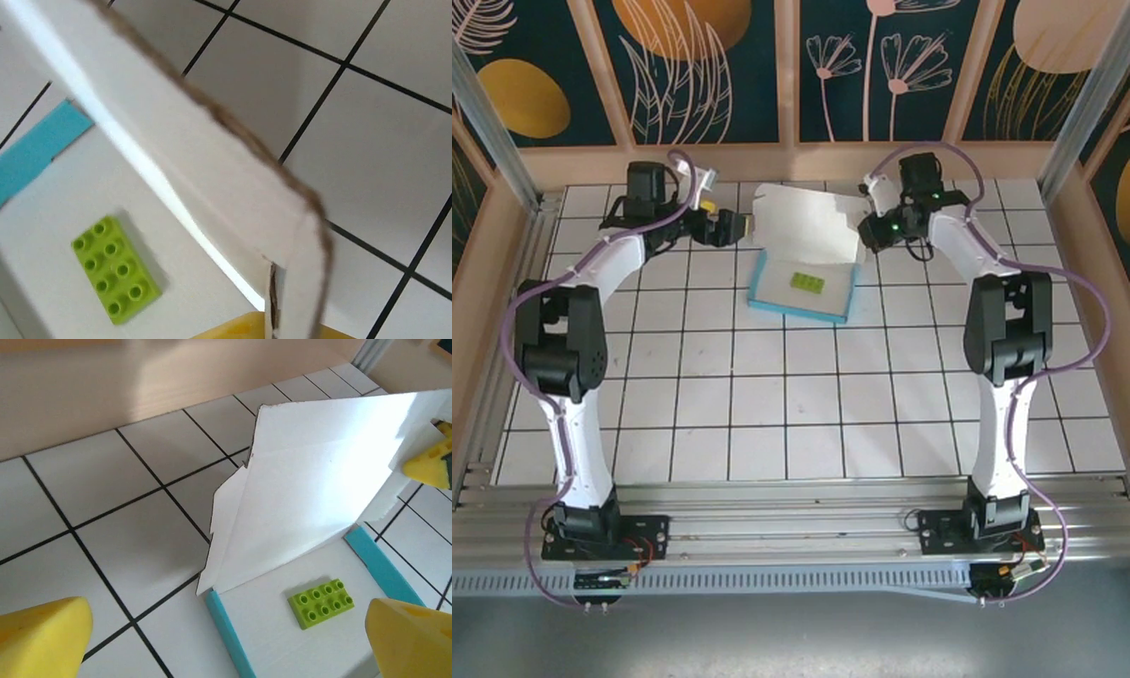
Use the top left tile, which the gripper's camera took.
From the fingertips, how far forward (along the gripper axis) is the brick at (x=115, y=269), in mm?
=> 100 mm
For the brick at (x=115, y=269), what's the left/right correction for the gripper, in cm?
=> Left by 9.3 cm
